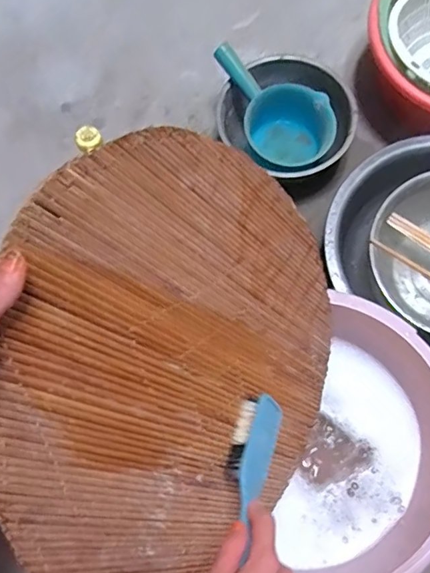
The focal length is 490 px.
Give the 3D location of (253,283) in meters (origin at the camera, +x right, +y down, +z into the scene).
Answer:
(0.040, 0.000, 0.499)

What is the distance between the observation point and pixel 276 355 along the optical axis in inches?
20.87

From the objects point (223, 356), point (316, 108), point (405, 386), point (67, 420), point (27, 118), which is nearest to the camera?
point (67, 420)

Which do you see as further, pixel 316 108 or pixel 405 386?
pixel 316 108

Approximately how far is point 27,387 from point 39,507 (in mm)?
82

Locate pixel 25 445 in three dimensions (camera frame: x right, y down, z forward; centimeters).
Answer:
(-12.2, 10.4, 31.5)

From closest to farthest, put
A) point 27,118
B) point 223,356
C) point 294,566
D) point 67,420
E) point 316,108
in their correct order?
1. point 67,420
2. point 223,356
3. point 294,566
4. point 316,108
5. point 27,118

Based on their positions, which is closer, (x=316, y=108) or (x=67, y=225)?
(x=67, y=225)

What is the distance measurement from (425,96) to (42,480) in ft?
2.479

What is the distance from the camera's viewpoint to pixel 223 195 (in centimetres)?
46.5

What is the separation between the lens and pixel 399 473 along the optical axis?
1.971ft

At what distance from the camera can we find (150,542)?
39.9 centimetres

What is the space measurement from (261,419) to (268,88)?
0.564 meters

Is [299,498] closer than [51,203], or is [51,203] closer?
[51,203]

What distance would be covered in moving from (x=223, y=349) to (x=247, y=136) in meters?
0.482

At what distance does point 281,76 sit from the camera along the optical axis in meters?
0.843

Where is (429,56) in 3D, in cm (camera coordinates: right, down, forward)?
(37.1, -39.0, 89.0)

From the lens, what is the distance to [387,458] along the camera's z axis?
0.609 metres

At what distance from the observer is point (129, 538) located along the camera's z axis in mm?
380

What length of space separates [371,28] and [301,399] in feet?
1.983

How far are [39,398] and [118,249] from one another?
0.123m

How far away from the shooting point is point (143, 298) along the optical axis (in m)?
0.396

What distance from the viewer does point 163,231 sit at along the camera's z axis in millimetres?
413
